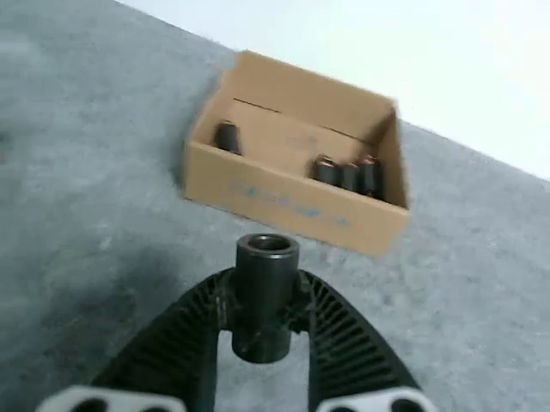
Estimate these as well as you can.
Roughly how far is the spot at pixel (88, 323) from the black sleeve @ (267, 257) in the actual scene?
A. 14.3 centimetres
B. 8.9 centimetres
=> A
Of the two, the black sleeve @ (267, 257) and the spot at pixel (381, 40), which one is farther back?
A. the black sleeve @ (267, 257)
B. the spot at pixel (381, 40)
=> B
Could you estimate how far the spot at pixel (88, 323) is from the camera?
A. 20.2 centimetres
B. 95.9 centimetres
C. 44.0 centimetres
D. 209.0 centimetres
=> A
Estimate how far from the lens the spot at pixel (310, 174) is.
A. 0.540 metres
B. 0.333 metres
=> B
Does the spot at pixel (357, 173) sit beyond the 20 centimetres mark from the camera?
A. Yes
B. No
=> A
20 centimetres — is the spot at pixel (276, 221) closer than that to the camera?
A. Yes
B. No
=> B
